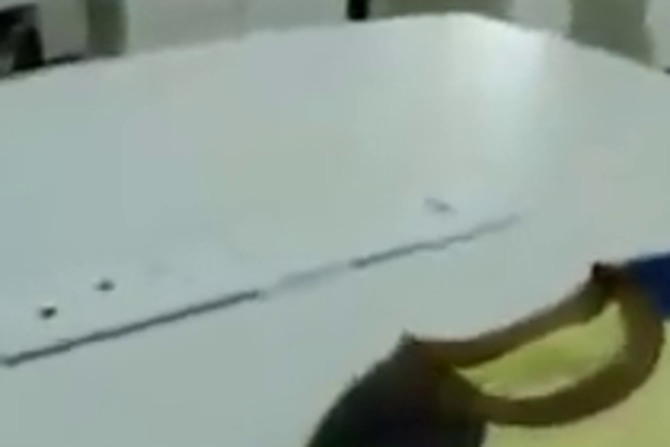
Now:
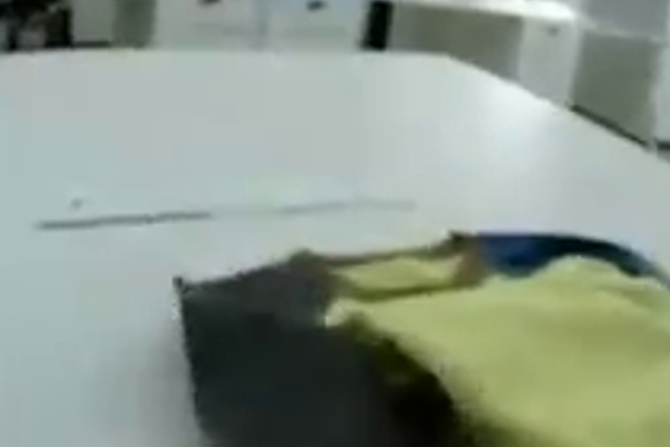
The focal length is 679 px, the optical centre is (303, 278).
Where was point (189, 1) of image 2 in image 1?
out of view
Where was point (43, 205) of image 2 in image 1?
out of view
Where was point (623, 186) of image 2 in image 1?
out of view
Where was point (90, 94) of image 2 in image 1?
[55, 126]
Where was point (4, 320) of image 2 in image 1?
out of view
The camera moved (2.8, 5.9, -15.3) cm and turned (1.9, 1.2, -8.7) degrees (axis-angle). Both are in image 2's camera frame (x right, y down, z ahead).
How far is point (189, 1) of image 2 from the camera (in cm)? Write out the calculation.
In image 1: out of view, so can't triangulate
Depth ≈ 217.8 cm
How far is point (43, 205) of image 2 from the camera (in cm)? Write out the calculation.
In image 1: out of view, so can't triangulate
Depth ≈ 46.5 cm
